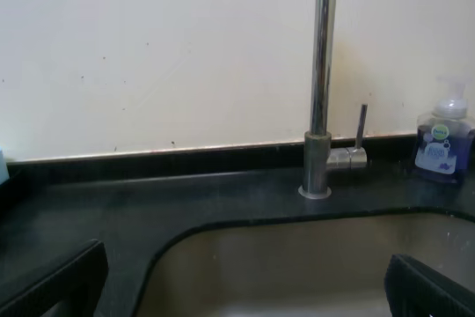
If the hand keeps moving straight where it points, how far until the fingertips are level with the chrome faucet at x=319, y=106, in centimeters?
roughly 32.9 centimeters
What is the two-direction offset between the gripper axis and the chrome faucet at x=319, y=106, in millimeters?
98 millimeters right; 48 millimeters down
